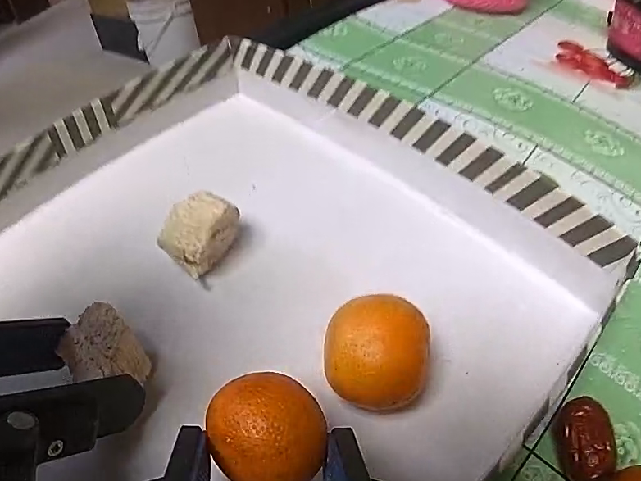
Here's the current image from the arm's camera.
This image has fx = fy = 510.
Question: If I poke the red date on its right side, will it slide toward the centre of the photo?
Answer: yes

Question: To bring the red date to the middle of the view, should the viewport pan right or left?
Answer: right

